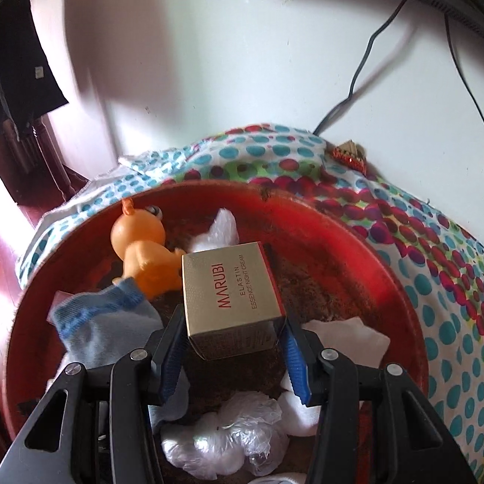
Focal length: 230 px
To reach the horizontal middle of the picture, the orange toy duck located at (143, 250) must slide right.
To be in the horizontal centre of the wrist-camera image, the blue sock located at (104, 324) would need to be nudged to the right.
Compared with the red basin located at (357, 238), the gold cream box located at (231, 294) is, in distance from the camera, closer.
the blue sock located at (104, 324) is the destination; in depth from the camera, the red basin located at (357, 238) goes closer
